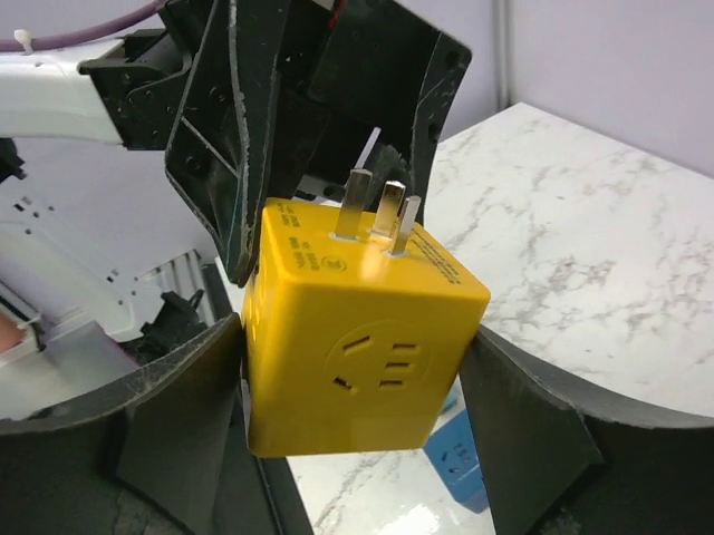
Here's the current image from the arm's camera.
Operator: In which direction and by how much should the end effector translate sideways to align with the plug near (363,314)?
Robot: 0.4 cm to the right
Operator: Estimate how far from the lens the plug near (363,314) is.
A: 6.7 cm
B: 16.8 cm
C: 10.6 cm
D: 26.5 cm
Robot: C
